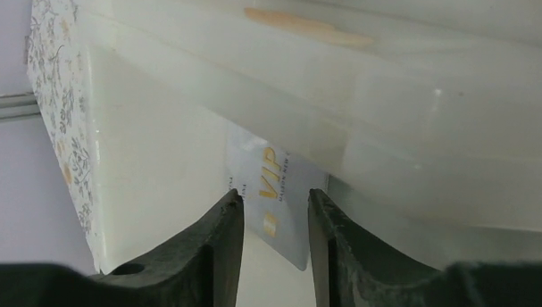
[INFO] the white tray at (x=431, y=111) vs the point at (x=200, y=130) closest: the white tray at (x=431, y=111)
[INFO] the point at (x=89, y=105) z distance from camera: 15.0 cm
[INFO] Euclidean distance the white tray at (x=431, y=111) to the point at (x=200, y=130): 13.9 cm
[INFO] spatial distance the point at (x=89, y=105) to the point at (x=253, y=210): 9.2 cm
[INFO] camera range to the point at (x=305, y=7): 15.1 cm
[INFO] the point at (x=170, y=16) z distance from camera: 9.0 cm
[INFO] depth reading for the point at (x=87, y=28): 13.5 cm
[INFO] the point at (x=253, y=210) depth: 19.9 cm
